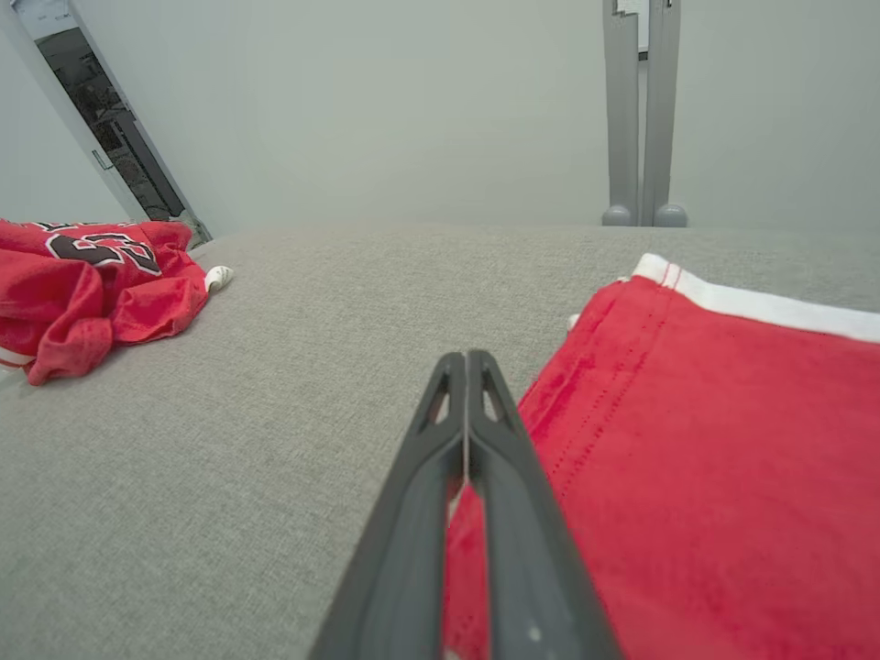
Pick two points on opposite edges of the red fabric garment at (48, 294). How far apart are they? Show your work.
Physical size ≈ 12.6 cm
Opposite edges: (41, 383), (55, 224)
Size in the image = √((55 - 41)² + (383 - 224)²) = 160 px
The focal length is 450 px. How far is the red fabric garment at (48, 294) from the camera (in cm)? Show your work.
Depth = focal length · physical size / size in the image = 450 · 12.6 / 160 = 35.4 cm
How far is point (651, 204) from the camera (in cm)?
61.2
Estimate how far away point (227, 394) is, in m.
0.269
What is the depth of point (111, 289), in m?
0.356
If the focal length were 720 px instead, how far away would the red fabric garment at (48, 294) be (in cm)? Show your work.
Depth = focal length · physical size / size in the image = 720 · 12.6 / 160 = 56.7 cm
